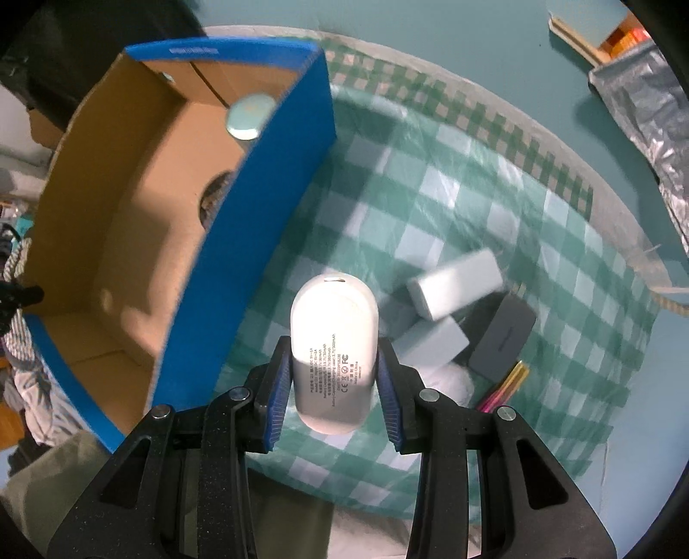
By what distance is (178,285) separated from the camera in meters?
0.227

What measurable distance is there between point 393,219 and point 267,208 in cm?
10.4

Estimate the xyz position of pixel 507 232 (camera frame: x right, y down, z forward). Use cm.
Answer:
(15.7, -4.2, 20.1)

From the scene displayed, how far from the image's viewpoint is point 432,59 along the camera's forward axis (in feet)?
1.546

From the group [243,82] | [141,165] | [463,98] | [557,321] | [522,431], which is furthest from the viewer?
[463,98]

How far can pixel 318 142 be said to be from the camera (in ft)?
0.585

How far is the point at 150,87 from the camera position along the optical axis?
7.07 inches

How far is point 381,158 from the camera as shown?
0.694 feet

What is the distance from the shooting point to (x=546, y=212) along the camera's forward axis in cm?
19.6

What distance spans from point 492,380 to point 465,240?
11.8cm

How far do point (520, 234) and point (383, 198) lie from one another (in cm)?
13.4

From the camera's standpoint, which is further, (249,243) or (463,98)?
(463,98)

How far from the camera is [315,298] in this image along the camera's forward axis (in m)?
0.098

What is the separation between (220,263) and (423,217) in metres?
0.160

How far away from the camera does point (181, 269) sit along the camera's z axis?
226 mm

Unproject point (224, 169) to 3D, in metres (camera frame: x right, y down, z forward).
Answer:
(-0.104, -0.104, 0.223)
